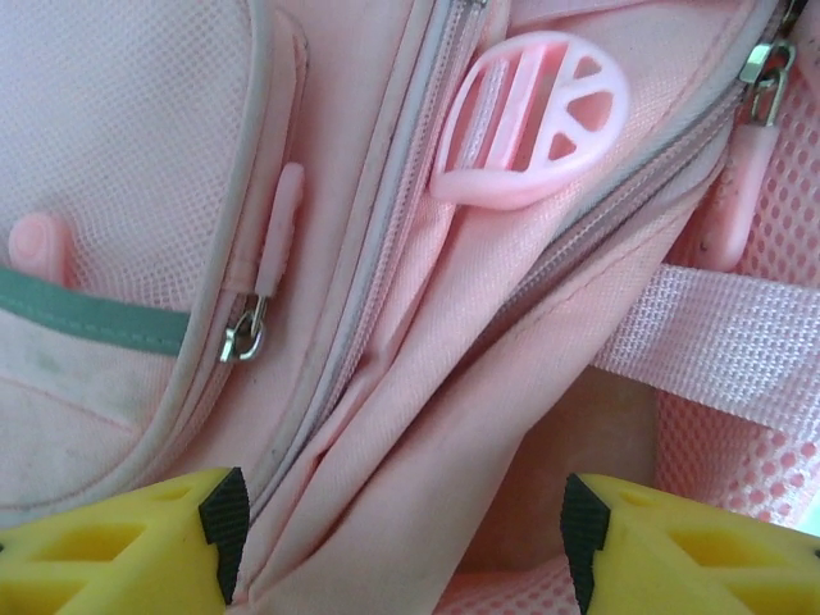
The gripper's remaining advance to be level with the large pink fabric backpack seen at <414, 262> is 3.0cm.
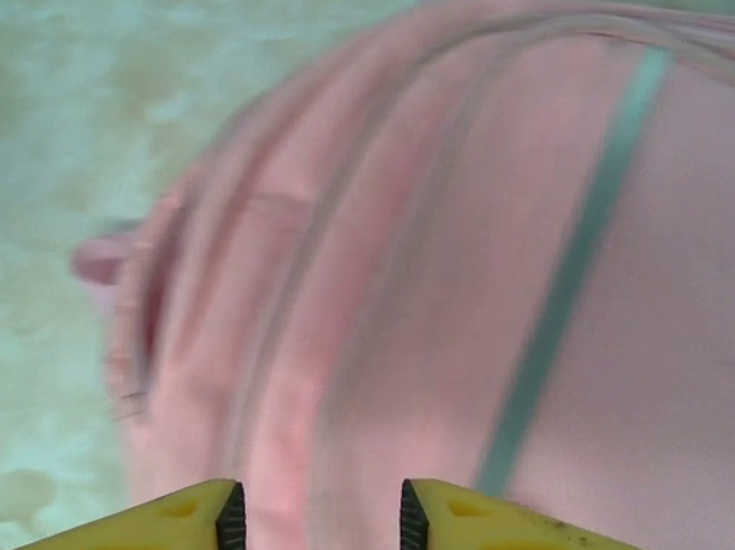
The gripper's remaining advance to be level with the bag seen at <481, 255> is 11.6cm.
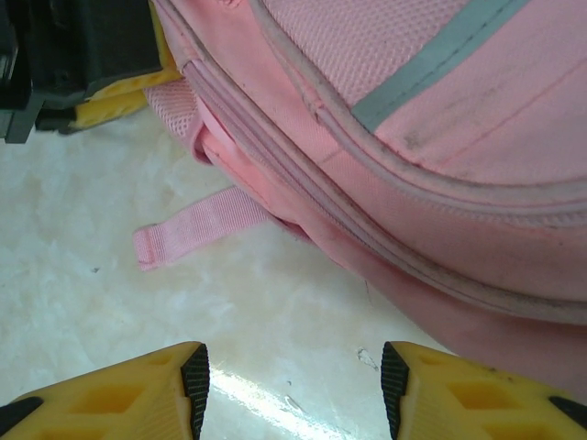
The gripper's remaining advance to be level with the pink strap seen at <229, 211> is 12.0cm.
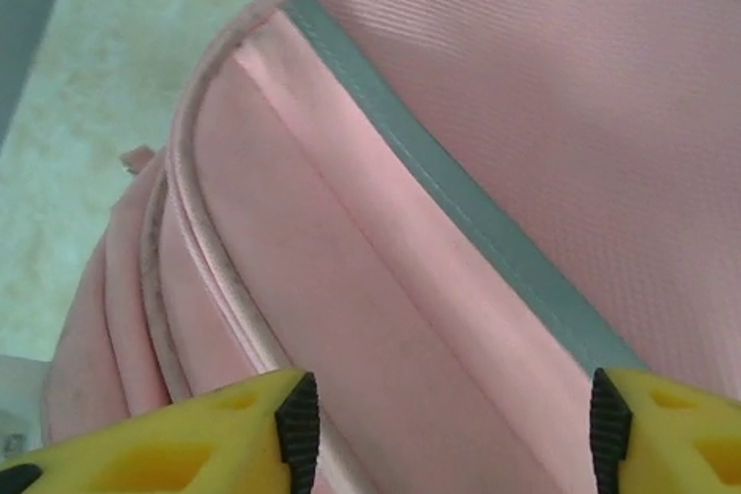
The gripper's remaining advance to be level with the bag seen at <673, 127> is 9.9cm.
